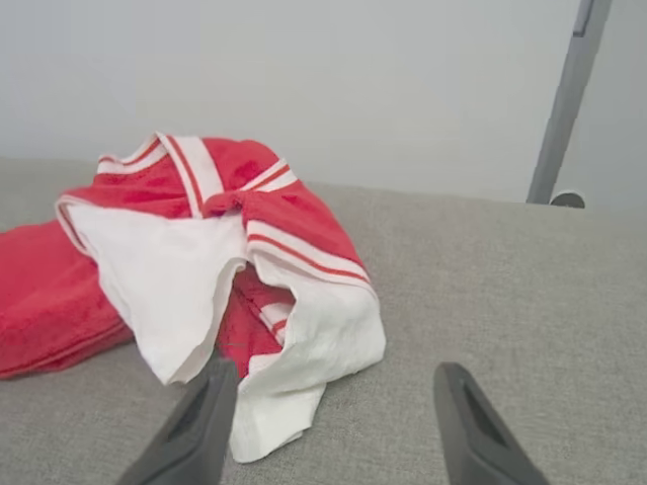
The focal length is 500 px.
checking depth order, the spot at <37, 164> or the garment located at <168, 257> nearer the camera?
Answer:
the garment located at <168, 257>
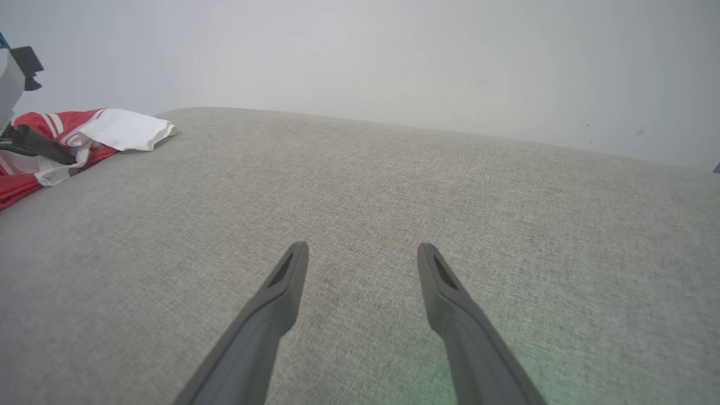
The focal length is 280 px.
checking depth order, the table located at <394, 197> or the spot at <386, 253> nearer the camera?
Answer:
the spot at <386, 253>
